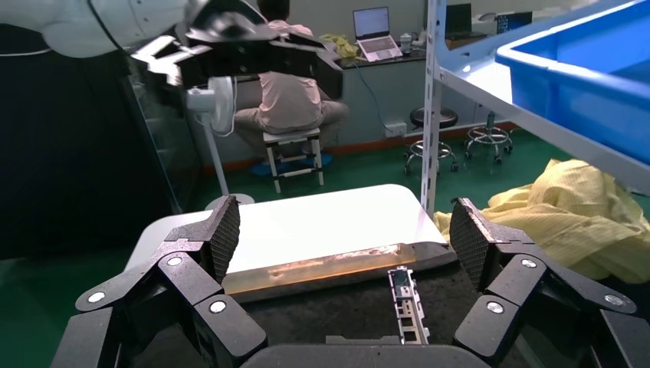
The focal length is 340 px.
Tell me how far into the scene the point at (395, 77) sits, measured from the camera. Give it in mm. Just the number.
2573
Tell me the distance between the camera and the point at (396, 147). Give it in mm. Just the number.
2871
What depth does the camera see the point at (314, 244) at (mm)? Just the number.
611
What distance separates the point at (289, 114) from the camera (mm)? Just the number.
2061
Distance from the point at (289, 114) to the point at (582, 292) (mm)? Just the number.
2051
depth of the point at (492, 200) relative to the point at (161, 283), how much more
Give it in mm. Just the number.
678
